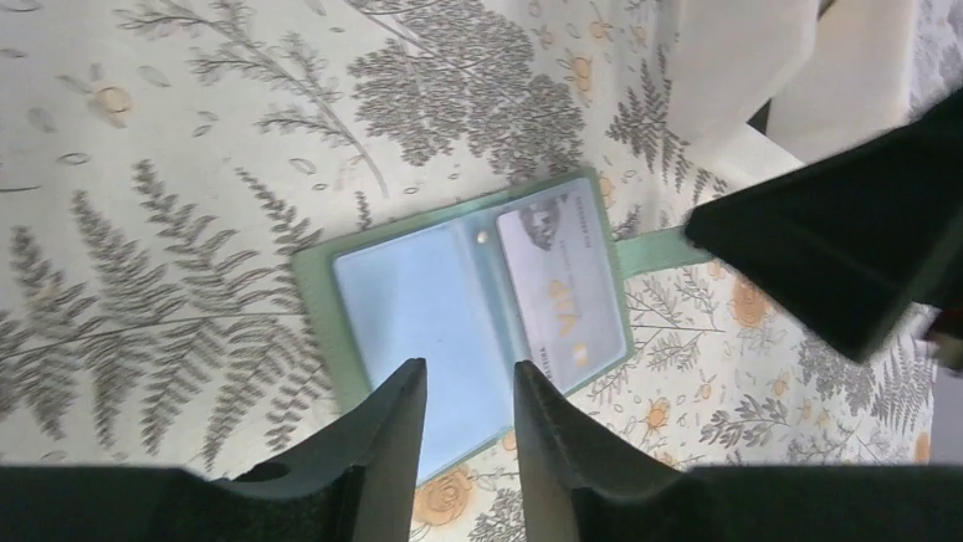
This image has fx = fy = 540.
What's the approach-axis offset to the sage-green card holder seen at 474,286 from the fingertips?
approx. 69 millimetres

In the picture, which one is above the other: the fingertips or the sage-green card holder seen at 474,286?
the sage-green card holder seen at 474,286

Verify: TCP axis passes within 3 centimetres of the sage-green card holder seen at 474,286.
no

